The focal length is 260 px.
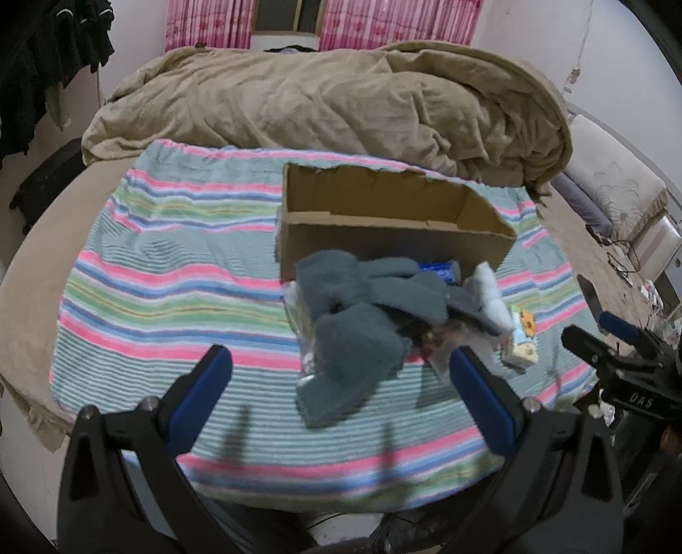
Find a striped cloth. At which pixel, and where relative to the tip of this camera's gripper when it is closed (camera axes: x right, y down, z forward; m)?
(171, 290), offset (-0.168, -0.020, 0.093)

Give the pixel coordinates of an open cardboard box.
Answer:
[397, 226]

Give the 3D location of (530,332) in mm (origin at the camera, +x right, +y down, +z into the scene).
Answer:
(216, 64, 231)

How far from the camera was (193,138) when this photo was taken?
40.4 centimetres

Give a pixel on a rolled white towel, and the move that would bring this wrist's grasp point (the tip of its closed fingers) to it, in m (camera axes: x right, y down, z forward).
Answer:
(490, 294), offset (0.154, -0.015, 0.103)

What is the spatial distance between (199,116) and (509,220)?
654 millimetres

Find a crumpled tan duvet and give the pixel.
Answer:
(341,107)

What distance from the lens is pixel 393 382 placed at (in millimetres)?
197

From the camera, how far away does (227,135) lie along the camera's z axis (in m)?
0.414

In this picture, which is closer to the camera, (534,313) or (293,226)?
(293,226)

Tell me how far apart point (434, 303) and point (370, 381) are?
0.240 feet

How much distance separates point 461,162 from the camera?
49.2 cm

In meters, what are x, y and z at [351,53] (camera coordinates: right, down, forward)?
(0.034, -0.595, 0.510)

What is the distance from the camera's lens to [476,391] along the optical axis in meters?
0.082

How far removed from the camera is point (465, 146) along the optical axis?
455 millimetres

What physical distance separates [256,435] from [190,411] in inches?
4.30

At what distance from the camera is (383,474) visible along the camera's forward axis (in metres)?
0.165

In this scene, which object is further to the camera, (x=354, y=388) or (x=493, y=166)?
(x=493, y=166)

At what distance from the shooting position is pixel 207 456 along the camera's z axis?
0.140m

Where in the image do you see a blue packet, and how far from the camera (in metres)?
[439,269], 0.217 metres

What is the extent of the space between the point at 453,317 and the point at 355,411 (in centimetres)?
10.9

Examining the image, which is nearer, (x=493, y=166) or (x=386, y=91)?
(x=386, y=91)

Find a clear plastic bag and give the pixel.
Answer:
(439,345)
